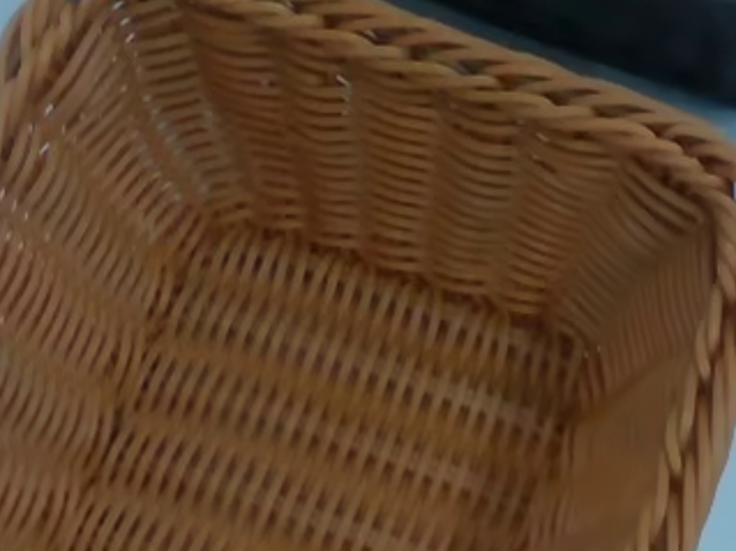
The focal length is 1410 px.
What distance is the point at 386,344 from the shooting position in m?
0.40

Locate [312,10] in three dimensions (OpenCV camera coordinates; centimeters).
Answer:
(-1.2, -6.0, 32.7)

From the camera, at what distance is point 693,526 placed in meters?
0.28

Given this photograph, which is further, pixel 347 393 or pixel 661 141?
pixel 347 393

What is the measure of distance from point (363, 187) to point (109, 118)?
66mm

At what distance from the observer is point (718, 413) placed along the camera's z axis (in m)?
0.29

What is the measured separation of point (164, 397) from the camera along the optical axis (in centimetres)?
39.8

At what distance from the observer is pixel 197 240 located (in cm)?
40.9

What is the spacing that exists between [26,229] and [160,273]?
0.06 meters

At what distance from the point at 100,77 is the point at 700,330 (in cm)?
16.1

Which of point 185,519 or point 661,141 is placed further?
point 185,519

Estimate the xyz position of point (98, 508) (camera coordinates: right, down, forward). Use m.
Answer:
(-0.074, 0.064, 0.390)

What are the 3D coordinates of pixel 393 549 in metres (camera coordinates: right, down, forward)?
(0.007, 0.074, 0.376)

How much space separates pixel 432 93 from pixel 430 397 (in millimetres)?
99

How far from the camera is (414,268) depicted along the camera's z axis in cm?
39.3

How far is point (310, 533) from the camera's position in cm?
38.5

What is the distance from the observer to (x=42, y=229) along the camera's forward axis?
14.17 inches

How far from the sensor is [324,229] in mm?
397

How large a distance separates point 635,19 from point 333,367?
125 mm

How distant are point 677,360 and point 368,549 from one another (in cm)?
11.3
